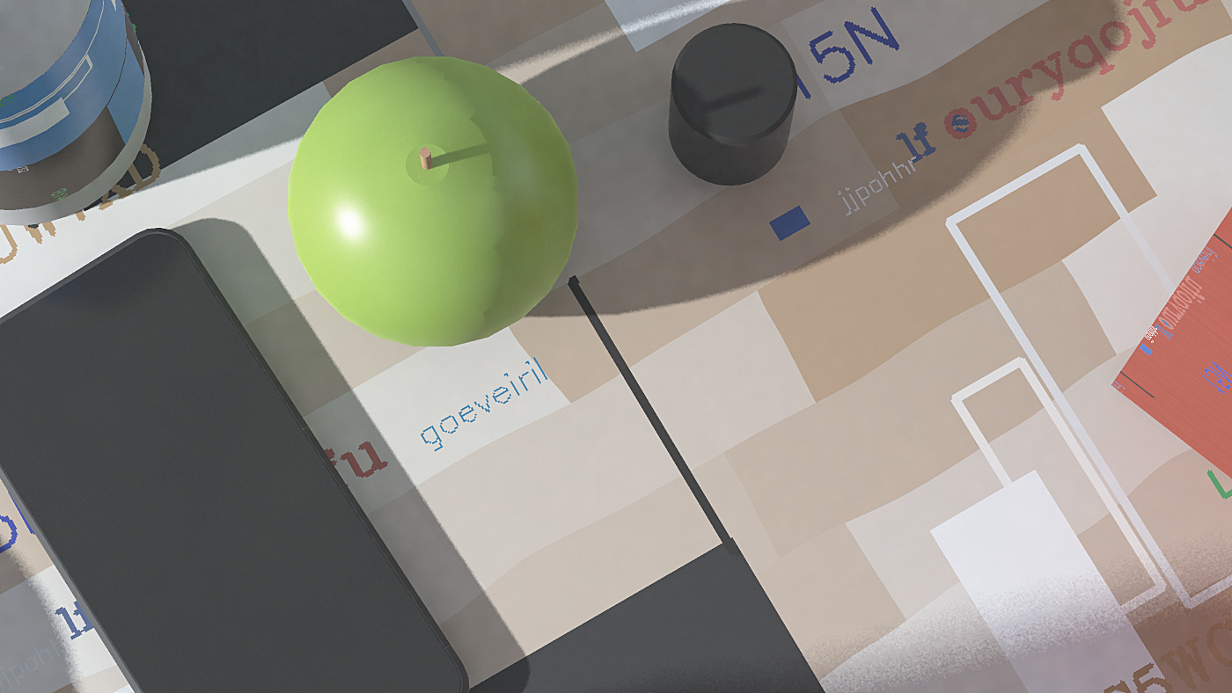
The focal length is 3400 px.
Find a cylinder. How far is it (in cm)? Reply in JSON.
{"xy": [731, 104], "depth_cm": 83.1}
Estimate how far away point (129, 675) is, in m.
0.83
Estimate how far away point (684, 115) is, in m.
0.83
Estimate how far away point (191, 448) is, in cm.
84.3
